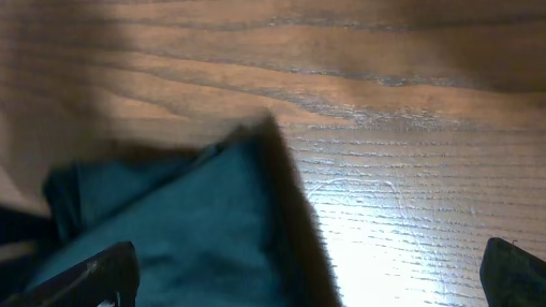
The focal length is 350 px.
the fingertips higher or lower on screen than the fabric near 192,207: lower
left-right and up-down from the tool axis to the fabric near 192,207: 0.067 meters to the left, then 0.048 meters down
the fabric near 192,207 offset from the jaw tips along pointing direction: 0.096 meters
